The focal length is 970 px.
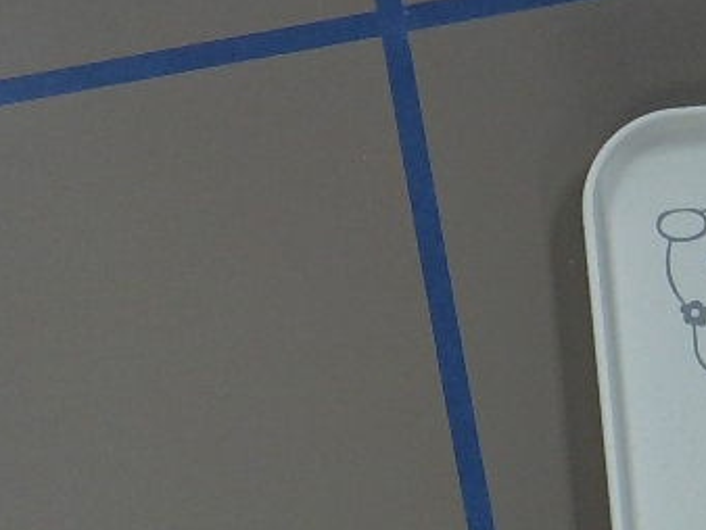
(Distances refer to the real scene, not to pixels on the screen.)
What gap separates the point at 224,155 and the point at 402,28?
8.3 centimetres

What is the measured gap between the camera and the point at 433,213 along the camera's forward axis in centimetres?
37.2

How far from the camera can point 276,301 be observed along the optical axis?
36.9cm

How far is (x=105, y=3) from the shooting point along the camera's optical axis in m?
0.37

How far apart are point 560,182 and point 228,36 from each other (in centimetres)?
13.8

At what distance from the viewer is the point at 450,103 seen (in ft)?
1.23

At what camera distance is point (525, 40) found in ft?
1.23

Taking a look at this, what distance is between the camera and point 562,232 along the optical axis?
0.37m

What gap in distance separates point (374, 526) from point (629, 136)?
173 mm

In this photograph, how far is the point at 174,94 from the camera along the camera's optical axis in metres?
0.37

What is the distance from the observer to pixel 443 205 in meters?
0.37

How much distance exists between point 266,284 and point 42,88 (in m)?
0.12

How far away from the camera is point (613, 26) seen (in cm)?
37.7

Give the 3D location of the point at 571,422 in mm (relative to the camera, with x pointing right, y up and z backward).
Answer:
(81, -59, -369)

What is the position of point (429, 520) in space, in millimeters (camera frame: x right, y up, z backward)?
(29, -97, -366)

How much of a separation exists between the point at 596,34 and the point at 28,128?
21.9 cm

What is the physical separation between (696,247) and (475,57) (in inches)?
4.28

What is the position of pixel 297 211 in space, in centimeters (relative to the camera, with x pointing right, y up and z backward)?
(-2.1, 2.0, -37.1)
